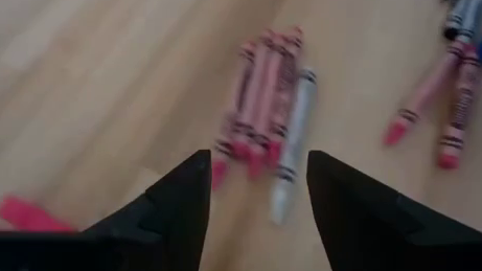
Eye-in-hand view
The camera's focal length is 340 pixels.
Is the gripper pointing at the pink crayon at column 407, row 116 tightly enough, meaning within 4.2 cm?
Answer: No.
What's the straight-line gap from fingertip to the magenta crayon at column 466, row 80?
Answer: 15.9 cm away.
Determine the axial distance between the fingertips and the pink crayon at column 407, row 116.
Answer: Approx. 7.6 cm.
